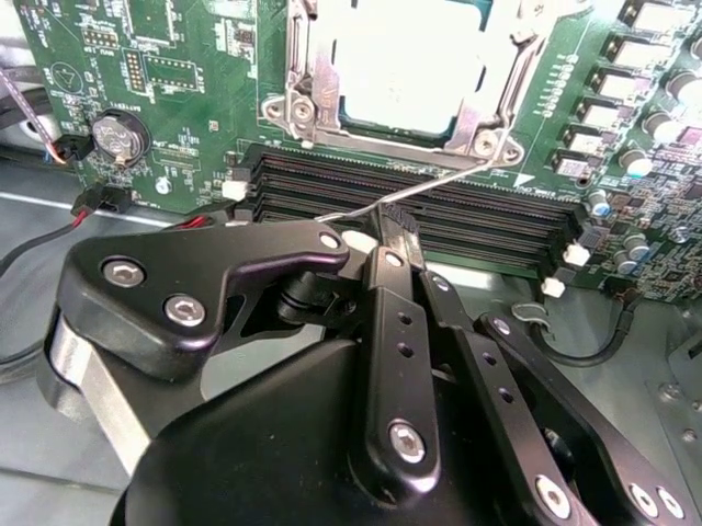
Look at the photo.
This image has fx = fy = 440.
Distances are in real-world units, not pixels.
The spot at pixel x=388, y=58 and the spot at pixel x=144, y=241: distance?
Just about 0.102 m.
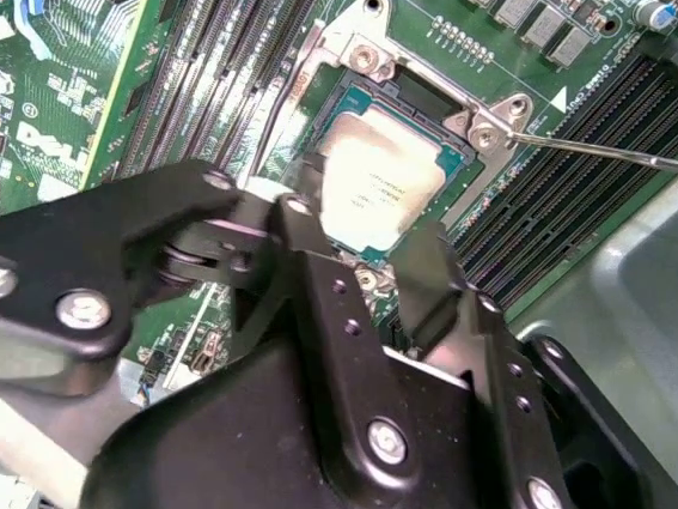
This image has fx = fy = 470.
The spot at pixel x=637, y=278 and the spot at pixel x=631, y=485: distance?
Just about 0.096 m.
